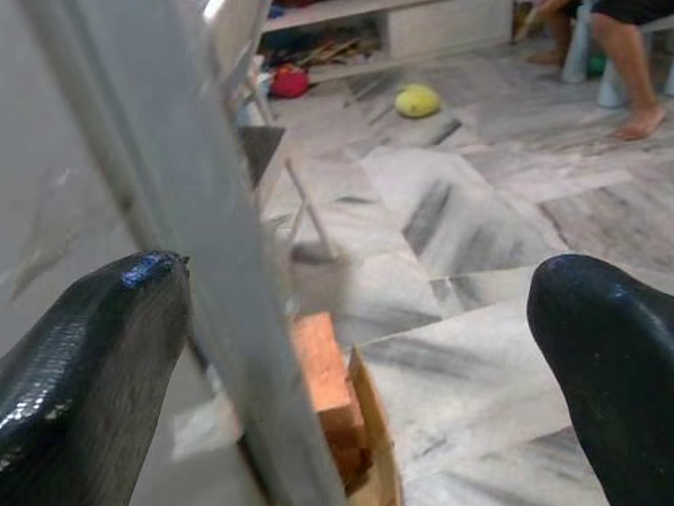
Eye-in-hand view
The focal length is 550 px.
I'd like the distance from the camera to the spot at (532, 464). Answer in cm.
93.8 centimetres
Out of the spot at (307, 479) and the spot at (67, 240), which is closer in?
the spot at (67, 240)
Is the spot at (608, 236) out past 90 centimetres from the camera?
yes
Estimate depth: the spot at (483, 355). Answer in cm.
112.5 centimetres
